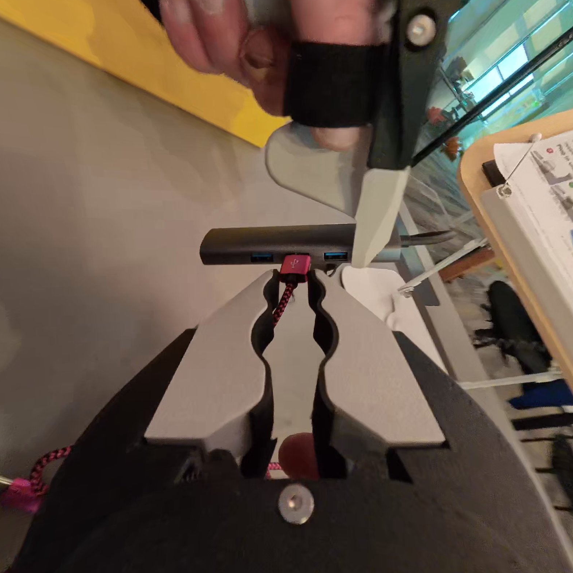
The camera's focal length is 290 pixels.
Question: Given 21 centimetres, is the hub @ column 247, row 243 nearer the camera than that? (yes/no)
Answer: Yes.

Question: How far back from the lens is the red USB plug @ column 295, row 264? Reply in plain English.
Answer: Its depth is about 15.1 centimetres.

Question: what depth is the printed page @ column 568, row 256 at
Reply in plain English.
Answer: About 24.8 centimetres.

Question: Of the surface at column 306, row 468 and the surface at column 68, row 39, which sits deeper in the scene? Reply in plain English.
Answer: The more distant is the surface at column 68, row 39.

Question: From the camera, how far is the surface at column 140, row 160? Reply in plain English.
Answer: I'd say 25.2 centimetres.

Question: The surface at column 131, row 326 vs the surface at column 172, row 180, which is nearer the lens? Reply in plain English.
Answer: Pretty sure it's the surface at column 131, row 326.

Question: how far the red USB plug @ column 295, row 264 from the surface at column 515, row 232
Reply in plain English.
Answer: Approximately 22.6 centimetres.

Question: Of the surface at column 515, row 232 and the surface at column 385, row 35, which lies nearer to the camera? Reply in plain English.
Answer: The surface at column 385, row 35.

